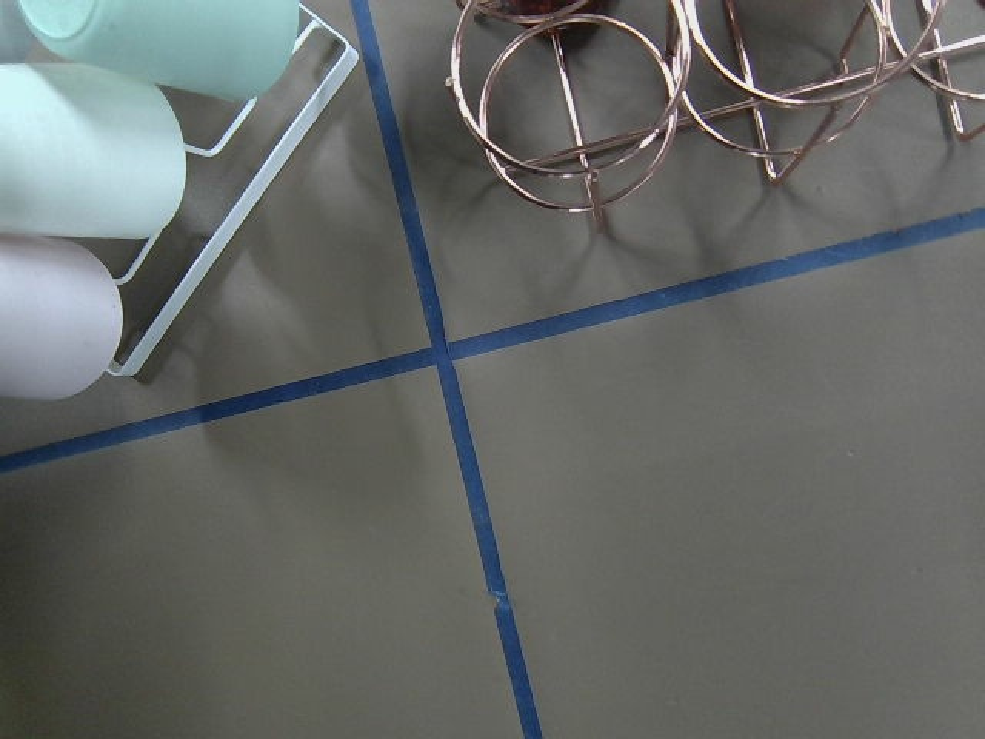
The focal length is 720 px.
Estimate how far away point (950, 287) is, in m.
0.346
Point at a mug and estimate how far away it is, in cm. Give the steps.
Position in the image: (210, 46)
Endpoints: (50, 49), (291, 49)
Size in pixels = 291 - 50 = 241 px
Physical size ≈ 9.1 cm
Distance from the camera = focal length · physical size / size in pixels = 720 · 9.1 / 241 = 27.2 cm
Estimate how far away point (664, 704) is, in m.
0.371
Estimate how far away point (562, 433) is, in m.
0.379
